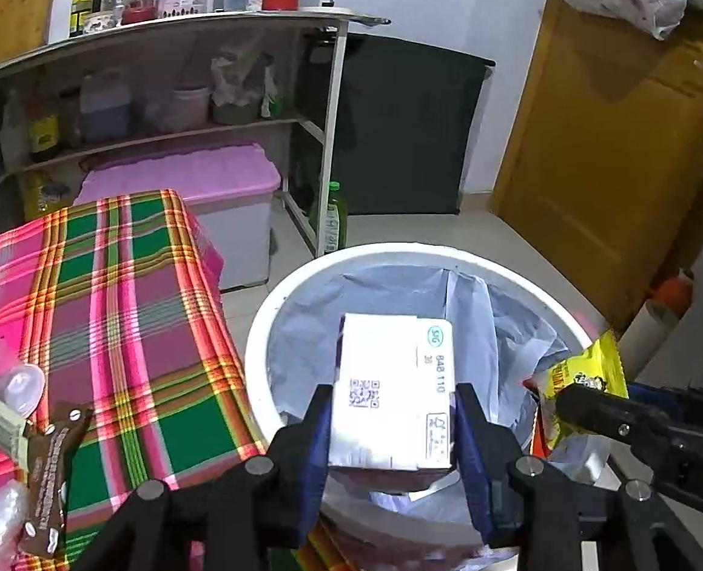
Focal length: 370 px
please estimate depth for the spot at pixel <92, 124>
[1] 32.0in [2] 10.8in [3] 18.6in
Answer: 1
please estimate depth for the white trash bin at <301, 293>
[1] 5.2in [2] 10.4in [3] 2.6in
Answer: 2
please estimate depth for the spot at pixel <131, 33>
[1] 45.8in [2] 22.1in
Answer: 2
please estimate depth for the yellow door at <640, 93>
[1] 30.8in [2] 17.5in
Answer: 1
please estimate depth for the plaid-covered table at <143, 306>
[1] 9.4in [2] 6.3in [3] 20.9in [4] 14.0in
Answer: 1
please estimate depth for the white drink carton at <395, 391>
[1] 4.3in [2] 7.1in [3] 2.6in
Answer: 1
